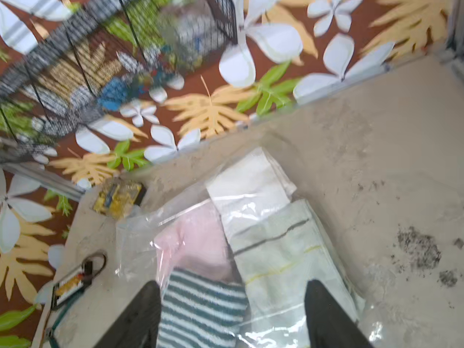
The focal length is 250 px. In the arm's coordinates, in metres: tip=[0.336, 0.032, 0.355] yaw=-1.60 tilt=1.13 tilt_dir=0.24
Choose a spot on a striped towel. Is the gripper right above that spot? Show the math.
Striped towel: at (204, 306)
Where the gripper would land: (359, 324)
Offset right in the image ≈ -0.223 m
Offset up in the image ≈ 0.024 m
Image right, in the arm's axes = (cos(yaw), sin(yaw)) = (cos(-1.60), sin(-1.60)) = (-0.029, -1.000)
Image up, in the arm's axes = (-sin(yaw), cos(yaw)) = (1.000, -0.029)
Move = offset right · image right + offset up · image up = -0.223 · (-0.029, -1.000) + 0.024 · (1.000, -0.029) = (0.030, 0.222) m
Goal = tip + move = (0.336, 0.032) + (0.030, 0.222) = (0.366, 0.254) m
Distance to move = √(0.030² + 0.222²) = 0.224 m
Lined up (within 0.02 m)? 0.224 ≥ 0.02, so no
